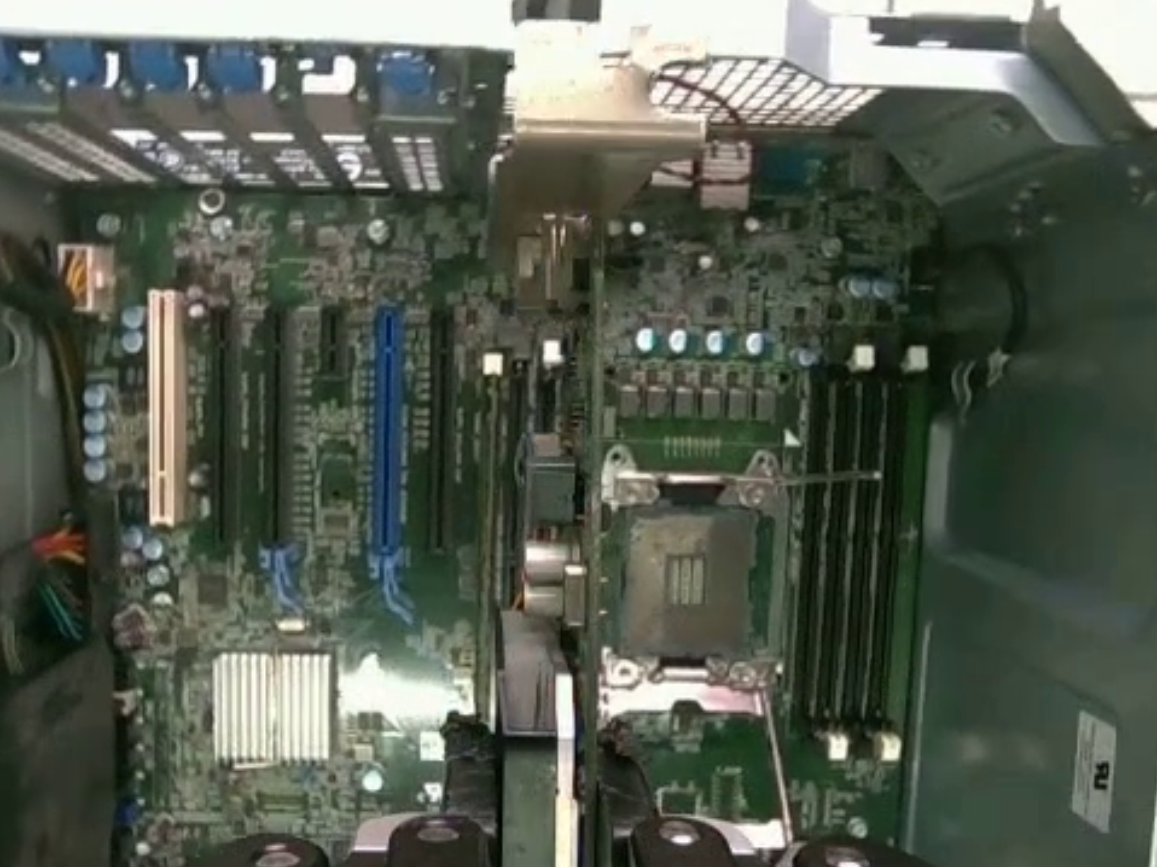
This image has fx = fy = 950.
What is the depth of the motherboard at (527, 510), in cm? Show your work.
Actual span ≈ 31.2 cm
Endpoints: (93, 534), (918, 489)
Span in the image = √((918 − 93)² + (534 − 489)²) = 826 px
Distance from the camera = focal length × actual span ÷ span in the image = 950 × 31.2 ÷ 826 = 35.9 cm
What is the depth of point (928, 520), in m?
0.364
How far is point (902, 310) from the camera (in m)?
0.358
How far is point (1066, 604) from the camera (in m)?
0.271
